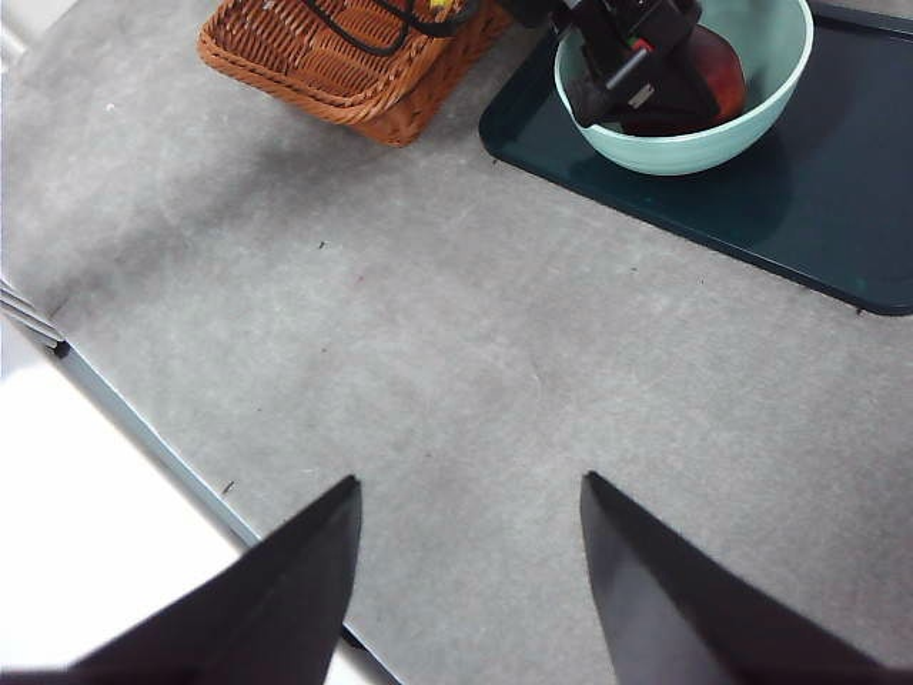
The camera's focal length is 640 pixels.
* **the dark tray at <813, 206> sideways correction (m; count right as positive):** 0.168
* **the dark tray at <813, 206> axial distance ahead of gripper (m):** 0.214
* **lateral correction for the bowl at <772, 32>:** right
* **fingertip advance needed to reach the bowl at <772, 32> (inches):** 9.8
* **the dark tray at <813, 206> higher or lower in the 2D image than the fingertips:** higher
